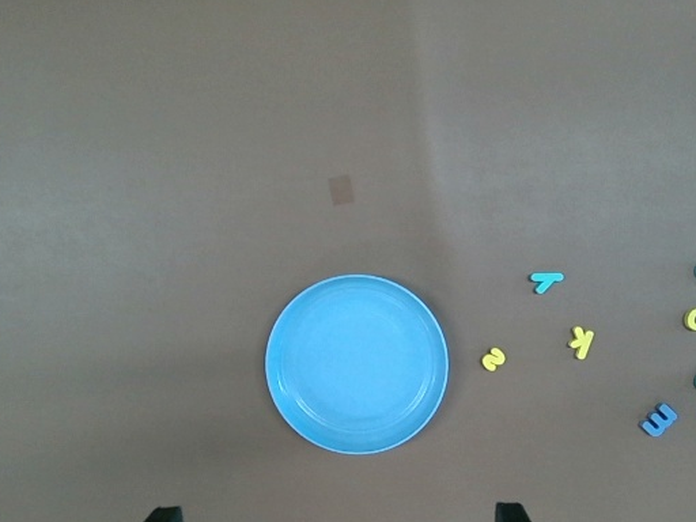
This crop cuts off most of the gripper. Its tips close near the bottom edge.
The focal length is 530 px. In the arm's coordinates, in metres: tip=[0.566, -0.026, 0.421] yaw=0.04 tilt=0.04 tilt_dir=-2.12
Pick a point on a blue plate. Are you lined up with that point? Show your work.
Blue plate: pixel (358, 360)
Going straight down, the gripper lands at: (374, 325)
Offset right in the picture ≈ -0.020 m
Offset up in the picture ≈ -0.039 m
Picture right, in the arm's axes = (cos(yaw), sin(yaw)) = (cos(0.04), sin(0.04)) = (0.999, 0.040)
Picture up, in the arm's axes = (-sin(yaw), cos(yaw)) = (-0.040, 0.999)
Move = offset right * picture right + offset up * picture up = -0.020 * (0.999, 0.040) + (-0.039) * (-0.040, 0.999) = (-0.018, -0.040) m
Goal = tip + move = (0.566, -0.026) + (-0.018, -0.040) = (0.548, -0.066) m
Distance to move = sqrt((-0.018)^2 + (-0.040)^2) = 0.044 m
Lined up (within 0.02 m)? 0.044 >= 0.02, so no
